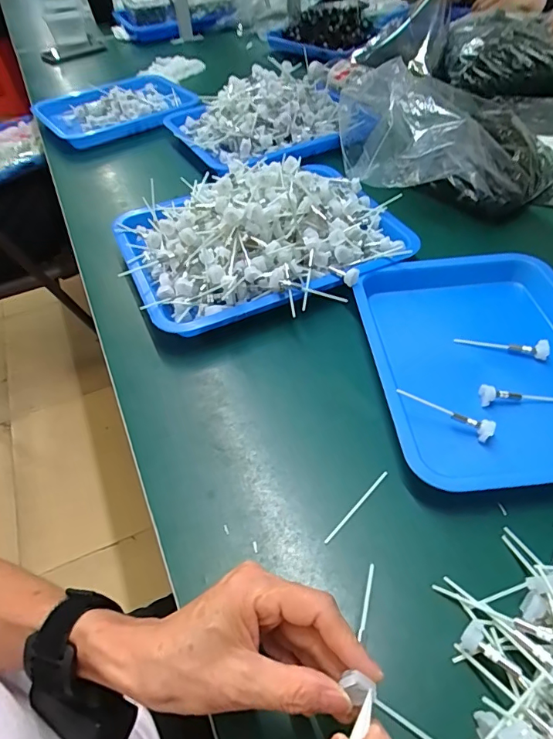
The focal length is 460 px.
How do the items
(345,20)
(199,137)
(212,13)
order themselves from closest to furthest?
(199,137) < (345,20) < (212,13)

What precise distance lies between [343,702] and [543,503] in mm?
227

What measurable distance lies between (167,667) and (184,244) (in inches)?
16.87

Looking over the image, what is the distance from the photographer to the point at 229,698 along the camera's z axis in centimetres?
22.8

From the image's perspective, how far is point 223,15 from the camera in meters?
1.379

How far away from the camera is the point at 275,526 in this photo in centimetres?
36.1

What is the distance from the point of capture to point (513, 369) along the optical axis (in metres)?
0.470

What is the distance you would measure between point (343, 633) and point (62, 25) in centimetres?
159.5

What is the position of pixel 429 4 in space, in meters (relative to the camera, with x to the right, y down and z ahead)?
(0.330, -0.785, 0.990)

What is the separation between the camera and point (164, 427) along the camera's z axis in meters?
0.430

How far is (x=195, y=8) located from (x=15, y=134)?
63.3cm

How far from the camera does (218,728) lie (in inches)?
11.01

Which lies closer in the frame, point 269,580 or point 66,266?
point 269,580

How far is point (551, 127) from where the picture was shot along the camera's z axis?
844 millimetres

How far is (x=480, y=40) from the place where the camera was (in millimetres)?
919

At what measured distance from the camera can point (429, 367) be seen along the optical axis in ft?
1.706

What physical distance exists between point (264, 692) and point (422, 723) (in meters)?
0.116

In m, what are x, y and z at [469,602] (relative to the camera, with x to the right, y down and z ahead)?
(0.133, 0.160, 0.314)

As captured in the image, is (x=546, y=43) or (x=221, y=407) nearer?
(x=221, y=407)

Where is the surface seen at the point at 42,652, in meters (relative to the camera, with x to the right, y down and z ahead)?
(-0.135, 0.163, 0.265)

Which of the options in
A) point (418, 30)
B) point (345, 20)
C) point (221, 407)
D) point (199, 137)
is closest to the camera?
point (221, 407)

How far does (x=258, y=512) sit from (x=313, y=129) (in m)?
0.693
